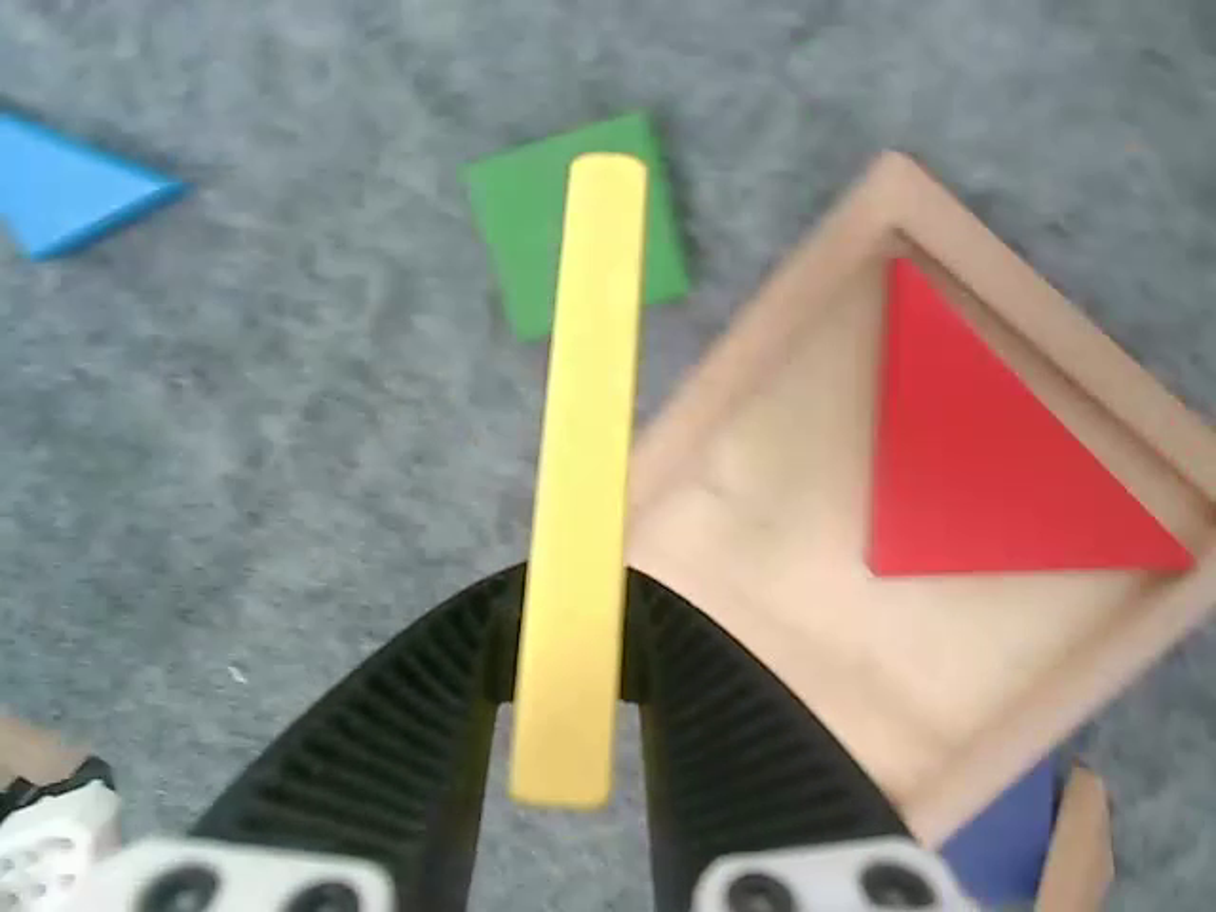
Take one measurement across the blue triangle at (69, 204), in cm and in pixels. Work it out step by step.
Actual span: about 2.5 cm
Opposite edges: (49, 257), (93, 147)
Span in pixels = sqrt((93 - 49)^2 + (257 - 147)^2) = 118 px
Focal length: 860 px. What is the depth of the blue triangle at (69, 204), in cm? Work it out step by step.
Depth = focal length * actual span / span in pixels = 860 * 2.5 / 118 = 18.2 cm
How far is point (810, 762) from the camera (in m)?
0.090
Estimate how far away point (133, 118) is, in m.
0.178
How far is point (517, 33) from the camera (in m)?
0.175
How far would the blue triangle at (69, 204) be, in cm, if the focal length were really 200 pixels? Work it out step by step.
Depth = focal length * actual span / span in pixels = 200 * 2.5 / 118 = 4.2 cm
